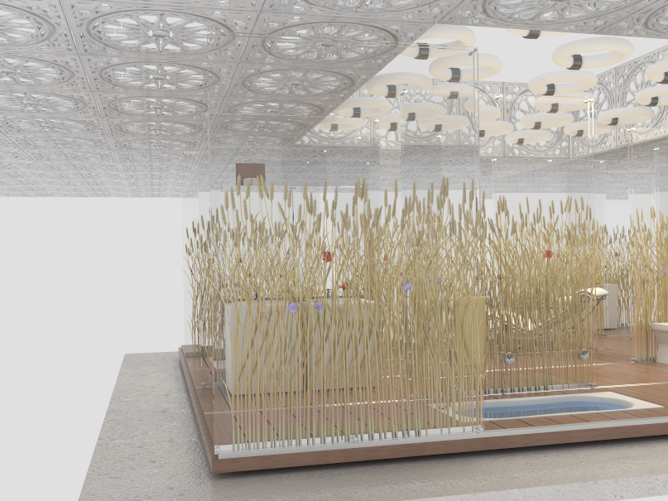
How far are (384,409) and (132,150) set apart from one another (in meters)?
6.91

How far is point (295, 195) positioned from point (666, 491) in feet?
9.65

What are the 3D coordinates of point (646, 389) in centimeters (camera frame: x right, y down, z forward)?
(276, 123, 644)

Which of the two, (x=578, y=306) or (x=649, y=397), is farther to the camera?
(x=578, y=306)

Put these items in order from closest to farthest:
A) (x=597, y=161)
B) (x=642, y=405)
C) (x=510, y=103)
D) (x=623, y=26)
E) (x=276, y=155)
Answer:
1. (x=276, y=155)
2. (x=623, y=26)
3. (x=642, y=405)
4. (x=510, y=103)
5. (x=597, y=161)

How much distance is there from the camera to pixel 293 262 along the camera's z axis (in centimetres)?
464

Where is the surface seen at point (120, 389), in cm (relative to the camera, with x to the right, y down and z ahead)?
(-230, 150, 791)

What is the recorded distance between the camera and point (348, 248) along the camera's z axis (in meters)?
4.73

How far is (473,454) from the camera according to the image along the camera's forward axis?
198 inches

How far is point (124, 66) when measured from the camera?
6.02 metres

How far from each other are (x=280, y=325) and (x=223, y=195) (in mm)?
884

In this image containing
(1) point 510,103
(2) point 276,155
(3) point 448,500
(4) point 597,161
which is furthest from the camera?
(4) point 597,161

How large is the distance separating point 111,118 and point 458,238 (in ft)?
15.7

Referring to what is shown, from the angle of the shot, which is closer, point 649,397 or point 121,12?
point 121,12

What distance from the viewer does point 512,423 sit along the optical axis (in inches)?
205

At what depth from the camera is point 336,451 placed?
4.70 metres

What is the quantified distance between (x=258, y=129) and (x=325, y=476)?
2209 mm

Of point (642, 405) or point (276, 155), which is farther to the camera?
point (642, 405)

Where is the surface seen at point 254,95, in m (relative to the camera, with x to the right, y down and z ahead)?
(-0.50, -0.97, 4.60)

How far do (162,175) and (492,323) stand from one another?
8.60 m

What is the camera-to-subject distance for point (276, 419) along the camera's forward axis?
15.1 feet

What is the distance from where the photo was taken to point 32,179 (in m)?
13.7

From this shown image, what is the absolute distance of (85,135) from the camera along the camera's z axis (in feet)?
30.0
